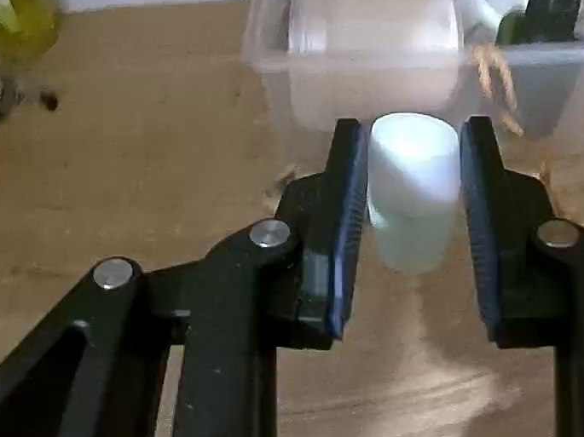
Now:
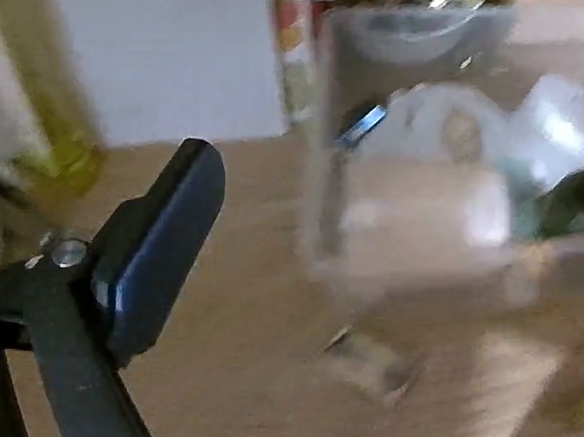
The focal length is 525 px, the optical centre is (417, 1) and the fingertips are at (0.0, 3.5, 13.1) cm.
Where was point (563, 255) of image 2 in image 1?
[514, 65]
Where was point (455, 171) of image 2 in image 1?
out of view
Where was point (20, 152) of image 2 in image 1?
out of view
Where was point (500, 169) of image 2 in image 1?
out of view
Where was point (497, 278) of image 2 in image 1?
[448, 92]
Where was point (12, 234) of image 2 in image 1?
out of view
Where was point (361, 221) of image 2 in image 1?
[312, 26]
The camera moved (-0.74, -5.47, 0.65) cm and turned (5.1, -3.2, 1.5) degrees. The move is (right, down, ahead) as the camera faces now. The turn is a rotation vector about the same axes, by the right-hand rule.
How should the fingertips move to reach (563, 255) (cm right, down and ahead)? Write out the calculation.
In image 1: (514, 65)
Lens distortion: too large to triangulate
Depth by eye ~ 17.2 cm
Right of the camera ~ 5.4 cm
Down from the camera ~ 9.4 cm
From the fingertips = (right, down, depth) - fingertips = (5.4, 9.4, 17.2) - (0.0, 3.5, 13.1) = (5.4, 5.9, 4.1) cm
Between the fingers? no
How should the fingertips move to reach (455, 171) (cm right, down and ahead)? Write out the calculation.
In image 1: out of view, so can't triangulate
Depth by eye ~ 20.8 cm
Right of the camera ~ 1.6 cm
Down from the camera ~ 7.0 cm
From the fingertips = (right, down, depth) - fingertips = (1.6, 7.0, 20.8) - (0.0, 3.5, 13.1) = (1.6, 3.5, 7.7) cm
Between the fingers? no
